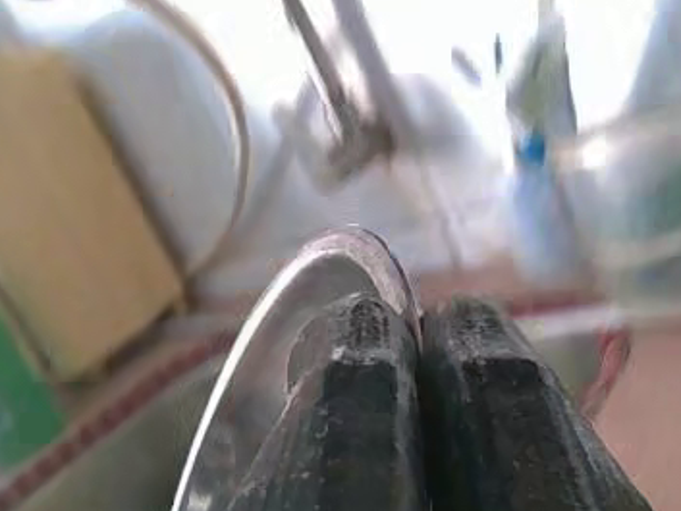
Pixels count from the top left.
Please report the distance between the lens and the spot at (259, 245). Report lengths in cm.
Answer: approximately 70.7 centimetres
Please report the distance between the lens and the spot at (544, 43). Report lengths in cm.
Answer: approximately 38.1 centimetres
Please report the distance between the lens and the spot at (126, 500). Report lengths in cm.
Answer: approximately 60.5 centimetres
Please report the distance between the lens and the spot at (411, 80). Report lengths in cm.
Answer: approximately 53.0 centimetres
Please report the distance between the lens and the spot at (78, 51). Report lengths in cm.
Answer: approximately 73.4 centimetres
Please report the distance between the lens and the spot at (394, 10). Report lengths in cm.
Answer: approximately 51.3 centimetres
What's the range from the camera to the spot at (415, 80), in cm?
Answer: approximately 52.9 centimetres
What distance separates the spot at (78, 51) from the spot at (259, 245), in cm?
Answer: approximately 25.1 centimetres
